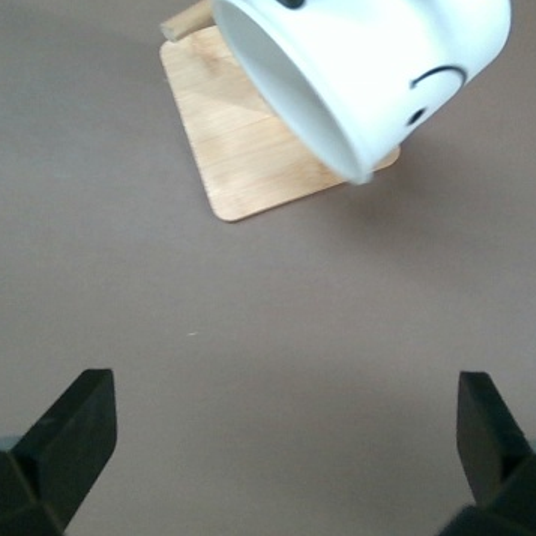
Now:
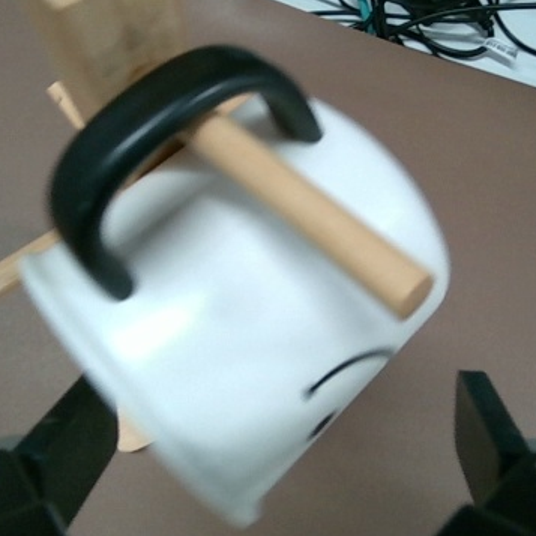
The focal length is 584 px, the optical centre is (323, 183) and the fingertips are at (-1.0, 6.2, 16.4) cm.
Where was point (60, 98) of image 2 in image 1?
out of view
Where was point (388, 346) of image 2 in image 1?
[462, 65]
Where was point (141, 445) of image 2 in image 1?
[238, 218]
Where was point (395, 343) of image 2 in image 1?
[467, 65]
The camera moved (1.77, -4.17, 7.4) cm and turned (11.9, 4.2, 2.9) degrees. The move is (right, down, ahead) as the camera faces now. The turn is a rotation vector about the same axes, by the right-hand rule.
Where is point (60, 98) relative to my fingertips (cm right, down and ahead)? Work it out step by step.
Same point in image 1: out of view, so can't triangulate
Estimated depth ≈ 27.2 cm
Right of the camera = (x - centre x) * depth / focal length = (60 - 323) * 27.2 / 584 = -12.2 cm
Down from the camera = (y - centre y) * depth / focal length = (98 - 183) * 27.2 / 584 = -4.0 cm
From the fingertips = (right, down, depth) - fingertips = (-12.2, -4.0, 27.2) - (-1.0, 6.2, 16.4) = (-11.2, -10.2, 10.8) cm
Between the fingers? no
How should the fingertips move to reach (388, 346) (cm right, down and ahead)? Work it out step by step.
Same point in image 1: (462, 65)
Lens distortion: small
Corrected for the turn = (462, 65) rotated by (-11.9, -4.2, -2.9) degrees = (412, 183)
Parallax in y = 183 - 346 = -163 px
Pixels from centre = 183 - 183 = 0 px
Depth = (focal length * move down - pixels from centre * move ahead) / parallax = (584 * (-4.17) - 0 * 7.4) / (-163) = (-2435.28 - 0) / (-163) = -2435.28 / (-163) = 14.9 cm
Right of the camera = (x - centre x) * depth / focal length = (388 - 323) * 14.9 / 584 = 1.7 cm
Down from the camera = (y - centre y) * depth / focal length = (346 - 183) * 14.9 / 584 = 4.2 cm
From the fingertips = (right, down, depth) - fingertips = (1.7, 4.2, 14.9) - (-1.0, 6.2, 16.4) = (2.7, -2.0, -1.5) cm
Between the fingers? no
